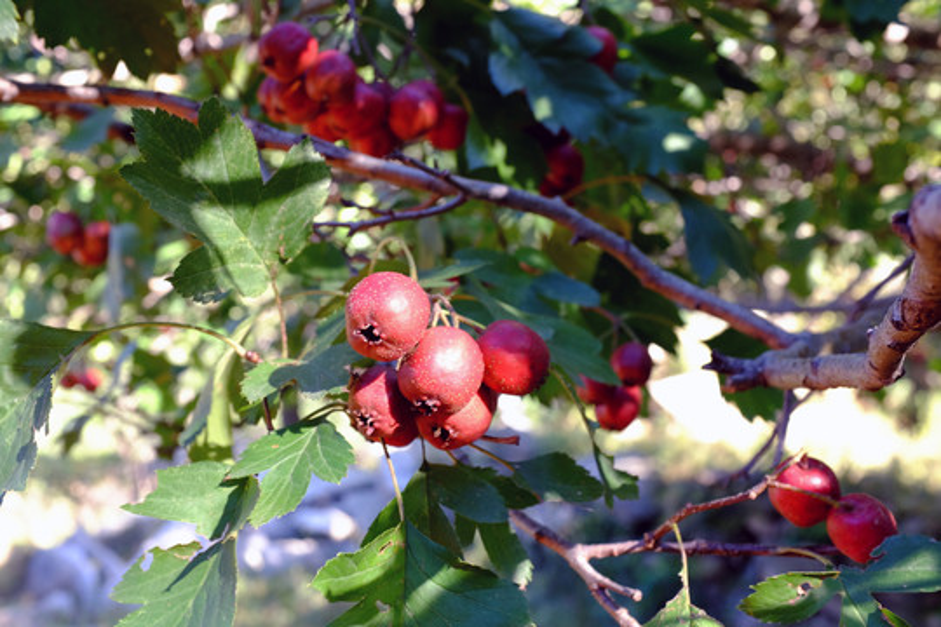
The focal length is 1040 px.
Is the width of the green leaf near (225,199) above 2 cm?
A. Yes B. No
A
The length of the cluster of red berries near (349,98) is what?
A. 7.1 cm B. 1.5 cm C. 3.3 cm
A
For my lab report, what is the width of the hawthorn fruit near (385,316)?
1.8 cm
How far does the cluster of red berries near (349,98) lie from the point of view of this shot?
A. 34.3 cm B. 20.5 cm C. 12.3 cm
A
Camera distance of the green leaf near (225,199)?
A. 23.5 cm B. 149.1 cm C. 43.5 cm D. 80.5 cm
A
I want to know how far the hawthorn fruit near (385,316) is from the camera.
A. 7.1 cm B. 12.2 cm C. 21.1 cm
C
